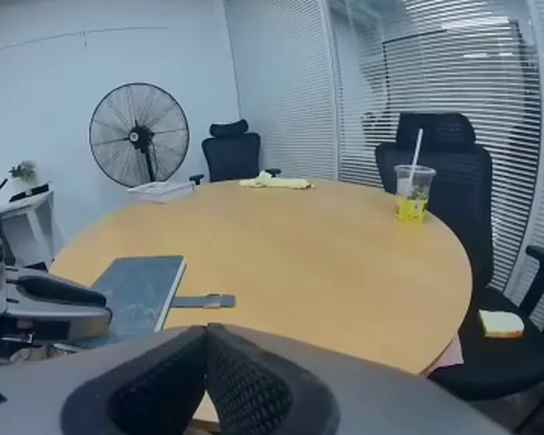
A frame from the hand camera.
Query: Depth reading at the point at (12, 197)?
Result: 1.122 m
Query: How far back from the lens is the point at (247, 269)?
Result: 0.372 m
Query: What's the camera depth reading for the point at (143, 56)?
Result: 1.611 m
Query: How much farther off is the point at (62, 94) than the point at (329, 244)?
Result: 0.814 m
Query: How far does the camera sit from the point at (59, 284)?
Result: 0.167 m
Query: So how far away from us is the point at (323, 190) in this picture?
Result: 0.830 m
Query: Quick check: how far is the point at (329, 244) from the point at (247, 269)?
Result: 0.171 m
